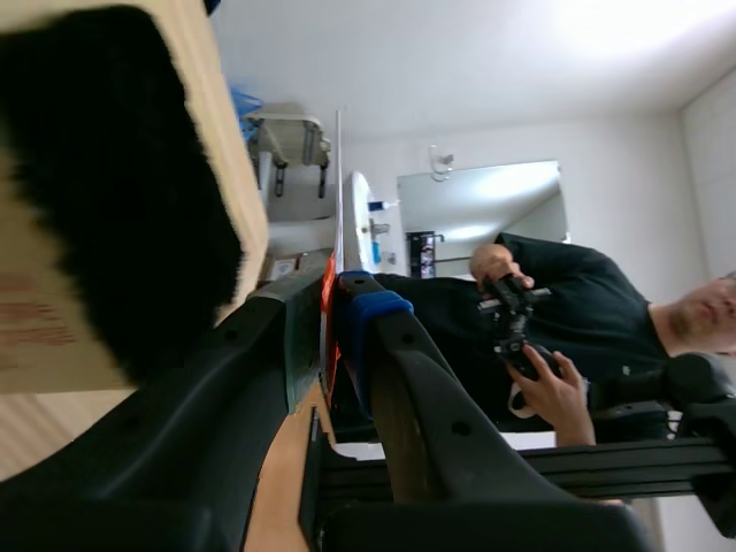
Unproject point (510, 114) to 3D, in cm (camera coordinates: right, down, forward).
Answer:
(67.2, -79.2, 222.5)

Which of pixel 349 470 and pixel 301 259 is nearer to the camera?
pixel 349 470

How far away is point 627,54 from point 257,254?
6.064 ft

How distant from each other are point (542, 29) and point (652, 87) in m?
0.794

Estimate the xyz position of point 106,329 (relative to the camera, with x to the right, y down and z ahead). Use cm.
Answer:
(-6.8, 1.4, 11.2)

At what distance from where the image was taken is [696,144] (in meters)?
2.175

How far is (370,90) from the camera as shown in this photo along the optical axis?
1.937m

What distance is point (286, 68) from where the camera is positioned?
5.685ft

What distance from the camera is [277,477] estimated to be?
0.529 meters

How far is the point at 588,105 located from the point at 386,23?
3.840 feet

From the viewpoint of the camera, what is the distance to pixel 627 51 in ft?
5.632

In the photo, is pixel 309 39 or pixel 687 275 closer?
pixel 309 39

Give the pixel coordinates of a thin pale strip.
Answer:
(339, 185)

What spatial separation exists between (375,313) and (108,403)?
226 mm

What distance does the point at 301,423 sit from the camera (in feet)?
2.198

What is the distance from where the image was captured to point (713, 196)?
2111 millimetres

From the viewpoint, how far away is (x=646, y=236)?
2290 millimetres

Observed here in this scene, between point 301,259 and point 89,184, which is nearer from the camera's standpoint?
point 89,184
